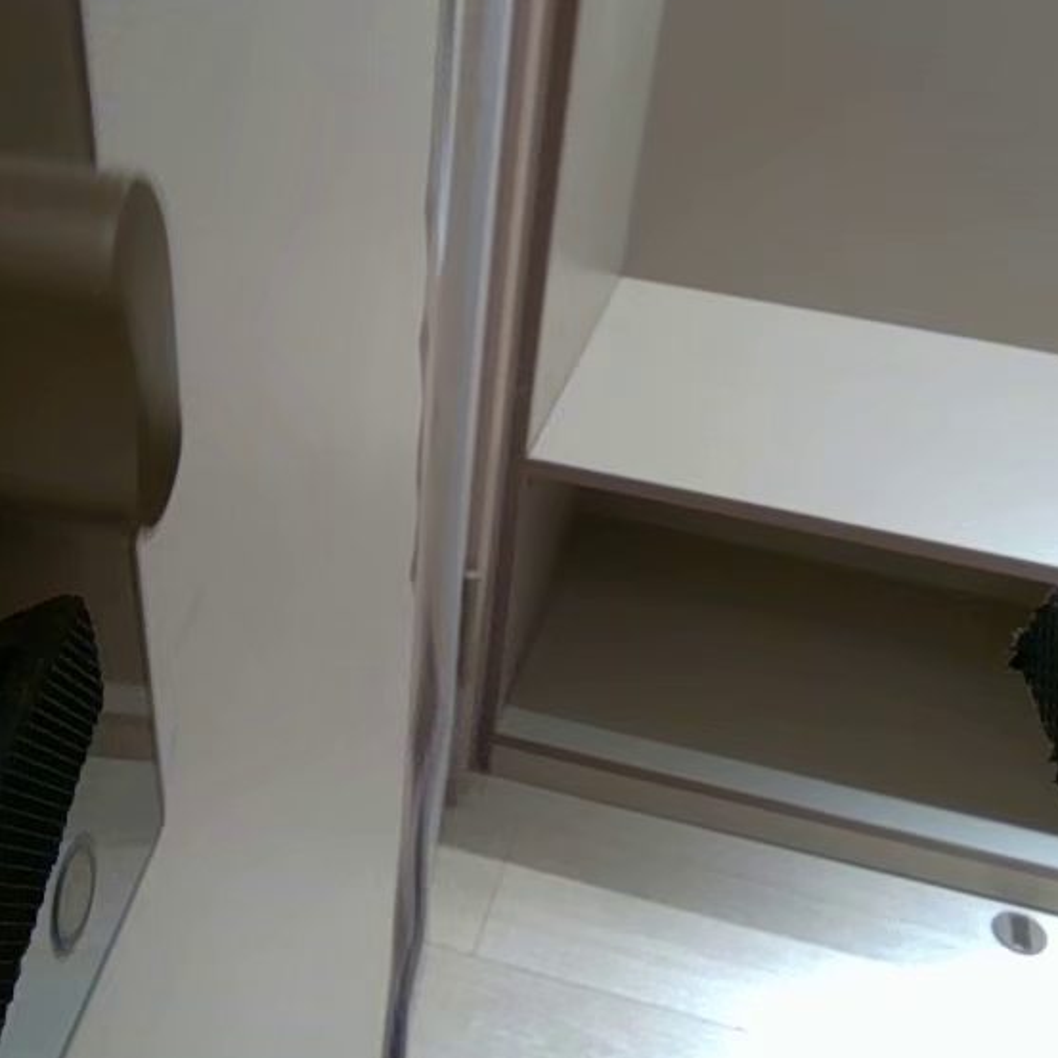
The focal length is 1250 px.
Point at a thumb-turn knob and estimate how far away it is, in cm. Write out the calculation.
Position in the image: (60, 333)
Edges: (48, 160), (72, 521)
Span in pixels = √((72 − 48)² + (521 − 160)²) = 362 px
Real span ≈ 3.4 cm
Depth = focal length × real span ÷ span in pixels = 1250 × 3.4 ÷ 362 = 11.7 cm
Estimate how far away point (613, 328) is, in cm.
132.6
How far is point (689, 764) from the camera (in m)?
1.321
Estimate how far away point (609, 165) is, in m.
1.178
